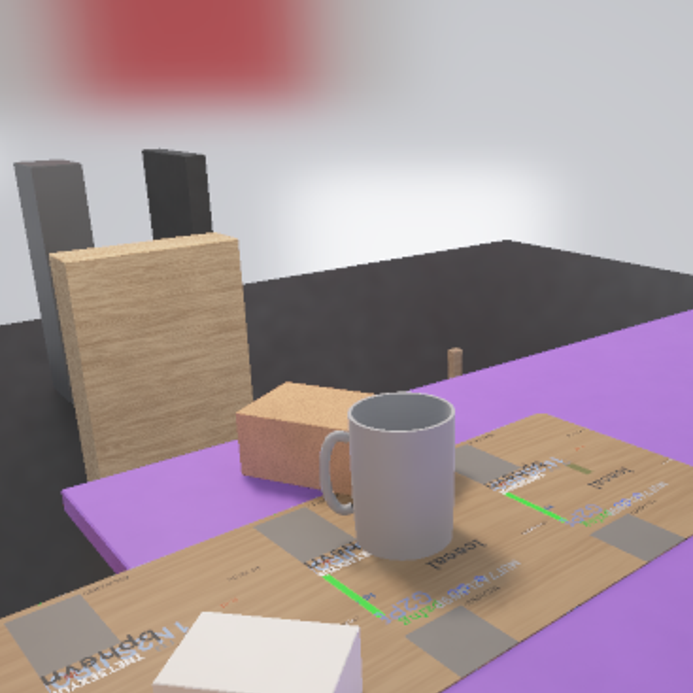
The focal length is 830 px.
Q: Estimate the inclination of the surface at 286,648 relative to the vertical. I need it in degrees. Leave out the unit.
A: 90
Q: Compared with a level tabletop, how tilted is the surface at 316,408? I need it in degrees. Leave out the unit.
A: 0
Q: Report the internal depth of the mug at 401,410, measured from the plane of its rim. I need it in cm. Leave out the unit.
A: 11.7
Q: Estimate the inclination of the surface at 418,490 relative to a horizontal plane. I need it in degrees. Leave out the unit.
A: 89
